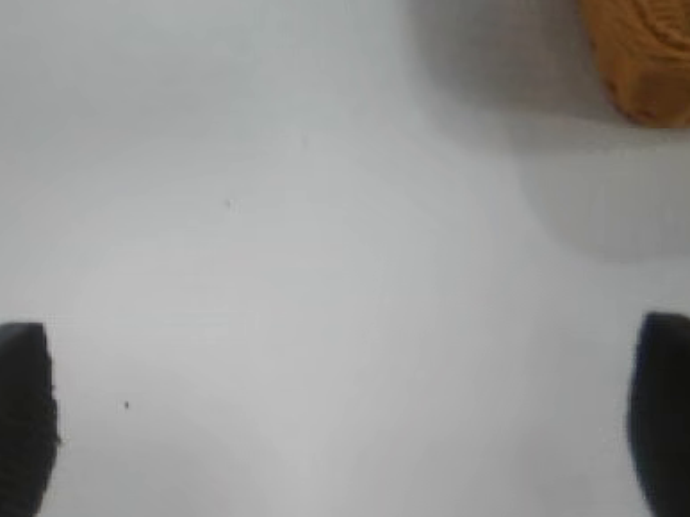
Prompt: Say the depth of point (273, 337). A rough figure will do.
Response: 376 millimeters

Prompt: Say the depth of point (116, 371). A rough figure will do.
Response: 364 millimeters

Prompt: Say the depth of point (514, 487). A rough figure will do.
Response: 357 millimeters

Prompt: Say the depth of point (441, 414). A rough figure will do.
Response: 367 millimeters

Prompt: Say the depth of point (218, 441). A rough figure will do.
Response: 356 millimeters

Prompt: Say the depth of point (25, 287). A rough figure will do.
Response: 377 millimeters

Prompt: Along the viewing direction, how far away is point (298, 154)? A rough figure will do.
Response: 417 millimeters

